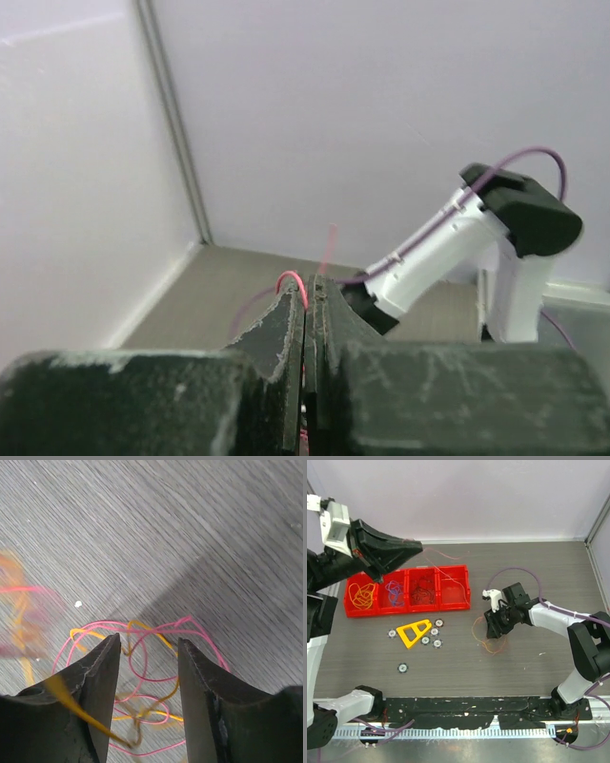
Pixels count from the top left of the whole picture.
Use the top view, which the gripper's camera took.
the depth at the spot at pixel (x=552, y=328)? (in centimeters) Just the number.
81.1
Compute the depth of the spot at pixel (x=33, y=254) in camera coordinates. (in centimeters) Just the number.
70.4
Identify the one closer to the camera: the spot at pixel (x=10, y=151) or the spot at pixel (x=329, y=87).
spot at pixel (x=10, y=151)
